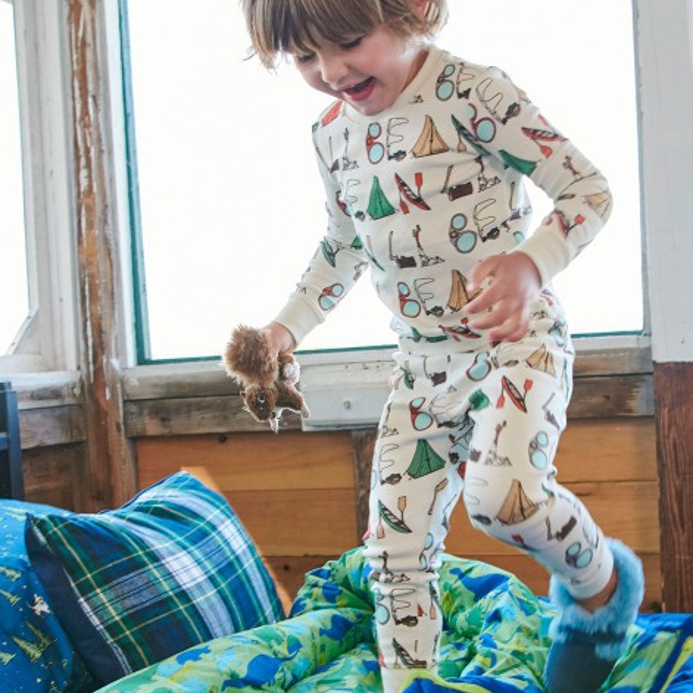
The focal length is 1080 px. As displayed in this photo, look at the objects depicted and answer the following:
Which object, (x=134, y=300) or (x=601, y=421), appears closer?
(x=601, y=421)

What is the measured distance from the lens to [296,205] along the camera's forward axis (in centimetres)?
253

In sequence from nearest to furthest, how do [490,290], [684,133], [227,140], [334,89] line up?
[490,290] < [334,89] < [684,133] < [227,140]

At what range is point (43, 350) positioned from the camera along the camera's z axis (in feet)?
8.45

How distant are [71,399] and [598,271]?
48.4 inches

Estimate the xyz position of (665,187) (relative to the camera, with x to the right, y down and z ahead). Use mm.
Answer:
(627, -312, 2111)

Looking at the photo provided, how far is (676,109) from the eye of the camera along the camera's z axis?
6.92 feet

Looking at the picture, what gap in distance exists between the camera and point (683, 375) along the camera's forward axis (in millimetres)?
2071

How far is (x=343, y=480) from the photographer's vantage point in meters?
2.38

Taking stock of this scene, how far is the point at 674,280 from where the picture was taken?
6.87 ft

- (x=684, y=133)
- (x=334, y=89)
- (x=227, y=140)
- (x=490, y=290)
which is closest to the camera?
(x=490, y=290)

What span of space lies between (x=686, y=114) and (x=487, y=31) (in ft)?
1.64

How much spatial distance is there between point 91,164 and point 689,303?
4.62ft

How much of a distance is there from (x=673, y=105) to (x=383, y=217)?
86 centimetres

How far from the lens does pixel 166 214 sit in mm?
2674

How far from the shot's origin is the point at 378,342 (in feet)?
8.02

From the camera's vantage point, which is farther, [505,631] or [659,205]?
[659,205]

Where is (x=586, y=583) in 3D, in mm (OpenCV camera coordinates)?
(307, 303, 1349)

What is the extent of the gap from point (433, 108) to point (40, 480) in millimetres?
1366

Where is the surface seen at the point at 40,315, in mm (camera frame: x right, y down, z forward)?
(-708, -68, 2578)

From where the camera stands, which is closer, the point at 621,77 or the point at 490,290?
the point at 490,290

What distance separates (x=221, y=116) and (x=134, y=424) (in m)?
0.75

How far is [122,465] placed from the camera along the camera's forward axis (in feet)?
8.34
